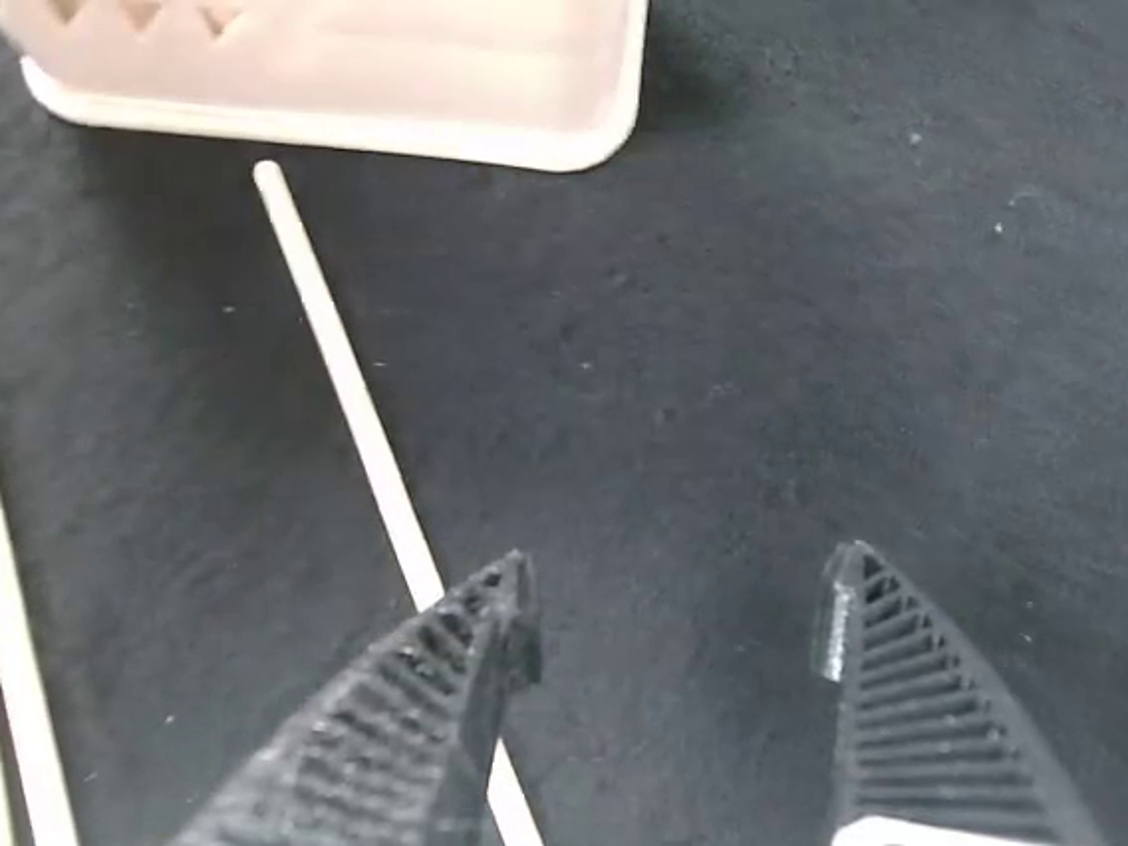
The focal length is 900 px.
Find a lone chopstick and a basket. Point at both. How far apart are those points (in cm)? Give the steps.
Lone chopstick: at (342, 378), depth: about 19.7 cm
Basket: at (382, 100), depth: about 20.4 cm
Gap in the image plane: about 6.4 cm
Depth gap = 20.4 - 19.7 = 0.7 cm
Total distance = sqrt(gap in the image plane^2 + depth gap^2) = sqrt(6.4^2 + 0.7^2) = 6.4 cm
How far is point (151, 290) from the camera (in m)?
0.202
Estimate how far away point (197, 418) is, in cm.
19.4
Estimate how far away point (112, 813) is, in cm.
17.3
